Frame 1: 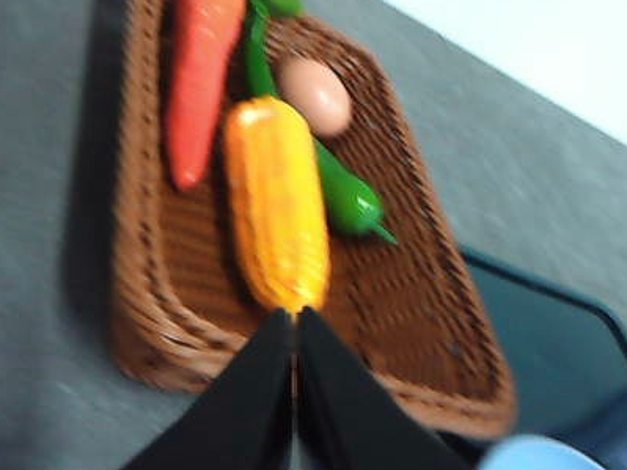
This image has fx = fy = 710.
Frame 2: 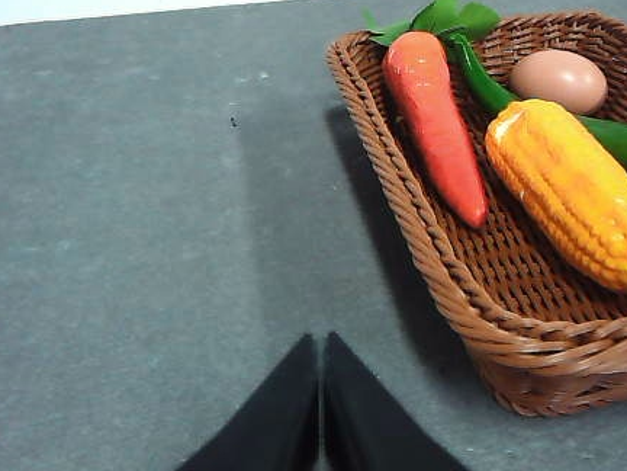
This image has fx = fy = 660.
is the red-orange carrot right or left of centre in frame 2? Right
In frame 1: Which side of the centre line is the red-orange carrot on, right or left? Left
